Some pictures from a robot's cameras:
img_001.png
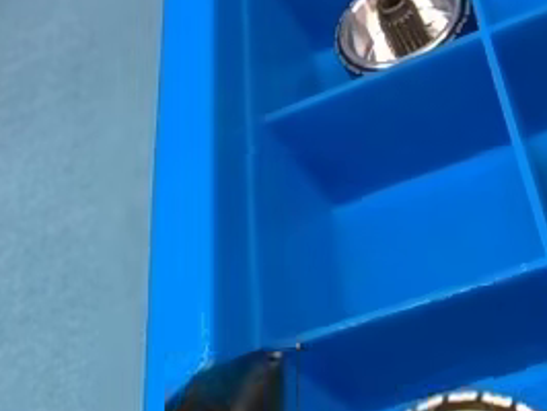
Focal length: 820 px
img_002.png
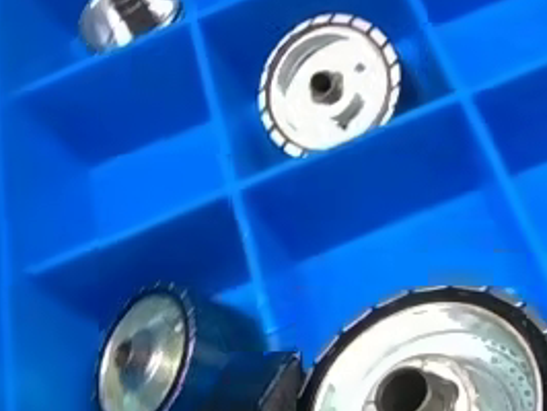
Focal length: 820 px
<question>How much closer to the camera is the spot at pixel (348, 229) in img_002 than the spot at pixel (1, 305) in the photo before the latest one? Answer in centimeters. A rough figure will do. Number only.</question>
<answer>14</answer>
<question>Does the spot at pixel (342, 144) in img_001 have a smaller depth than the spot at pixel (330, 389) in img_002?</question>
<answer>no</answer>
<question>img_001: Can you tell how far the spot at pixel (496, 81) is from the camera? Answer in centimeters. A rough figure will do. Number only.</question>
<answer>17</answer>
